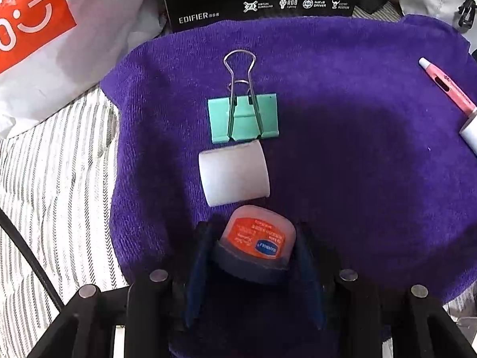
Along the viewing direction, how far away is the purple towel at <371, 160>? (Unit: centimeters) 14.5 centimeters
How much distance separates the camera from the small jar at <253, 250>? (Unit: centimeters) 10.3 centimeters
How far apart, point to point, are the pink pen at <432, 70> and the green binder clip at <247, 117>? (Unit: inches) 7.8 inches
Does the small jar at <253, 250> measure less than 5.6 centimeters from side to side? yep
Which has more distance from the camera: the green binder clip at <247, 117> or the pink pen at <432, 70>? the pink pen
